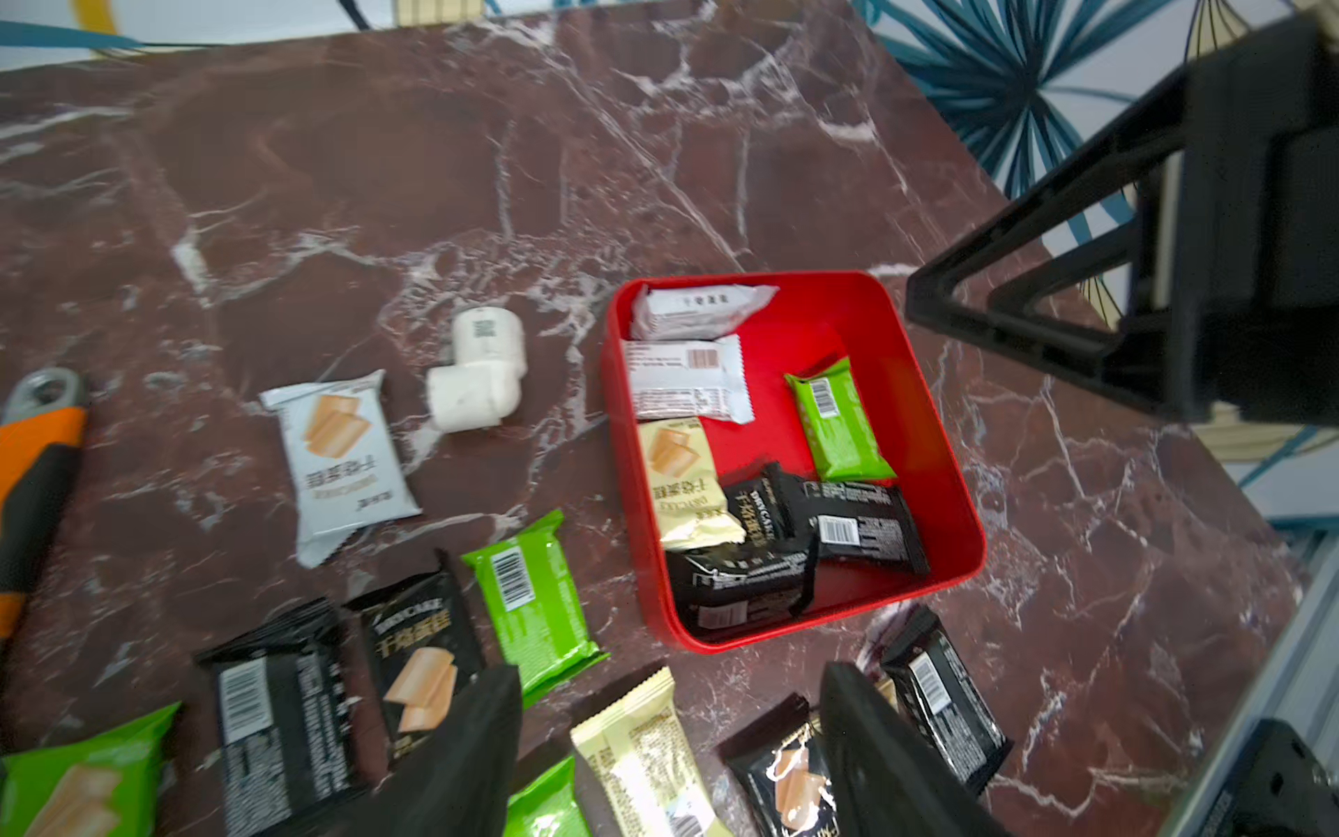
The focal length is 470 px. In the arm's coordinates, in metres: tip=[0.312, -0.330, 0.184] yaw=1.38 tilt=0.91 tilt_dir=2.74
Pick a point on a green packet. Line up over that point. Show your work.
Green packet: at (523, 573)
Spot straight below the gripper: (588, 656)
Offset right in the image ~ -0.035 m
Offset up in the image ~ 0.036 m
Image right, in the arm's axes = (cos(yaw), sin(yaw)) = (cos(1.38), sin(1.38)) = (0.190, 0.982)
Image up, in the arm's axes = (-sin(yaw), cos(yaw)) = (-0.982, 0.190)
Move = offset right * image right + offset up * image up = -0.035 * (0.190, 0.982) + 0.036 * (-0.982, 0.190) = (-0.042, -0.028) m
New position = tip + move = (0.312, -0.330) + (-0.042, -0.028) = (0.270, -0.358) m
Length of the move = sqrt((-0.042)**2 + (-0.028)**2) = 0.050 m
Lined up already (within 0.02 m)? 0.050 >= 0.02, so no
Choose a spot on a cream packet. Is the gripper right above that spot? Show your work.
Cream packet: at (630, 742)
Spot straight below the gripper: (588, 656)
Offset right in the image ~ 0.022 m
Offset up in the image ~ -0.035 m
Image right, in the arm's axes = (cos(yaw), sin(yaw)) = (cos(1.38), sin(1.38)) = (0.190, 0.982)
Image up, in the arm's axes = (-sin(yaw), cos(yaw)) = (-0.982, 0.190)
Move = offset right * image right + offset up * image up = 0.022 * (0.190, 0.982) + (-0.035) * (-0.982, 0.190) = (0.039, 0.015) m
New position = tip + move = (0.312, -0.330) + (0.039, 0.015) = (0.351, -0.315) m
Length of the move = sqrt(0.039**2 + 0.015**2) = 0.042 m
Lined up (within 0.02 m)? 0.042 >= 0.02, so no
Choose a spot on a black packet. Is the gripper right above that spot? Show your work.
Black packet: at (286, 734)
Spot straight below the gripper: (588, 656)
Offset right in the image ~ -0.124 m
Offset up in the image ~ -0.026 m
Image right, in the arm's axes = (cos(yaw), sin(yaw)) = (cos(1.38), sin(1.38)) = (0.190, 0.982)
Image up, in the arm's axes = (-sin(yaw), cos(yaw)) = (-0.982, 0.190)
Move = offset right * image right + offset up * image up = -0.124 * (0.190, 0.982) + (-0.026) * (-0.982, 0.190) = (0.002, -0.127) m
New position = tip + move = (0.312, -0.330) + (0.002, -0.127) = (0.314, -0.457) m
Length of the move = sqrt(0.002**2 + (-0.127)**2) = 0.127 m
Lined up (within 0.02 m)? 0.127 >= 0.02, so no
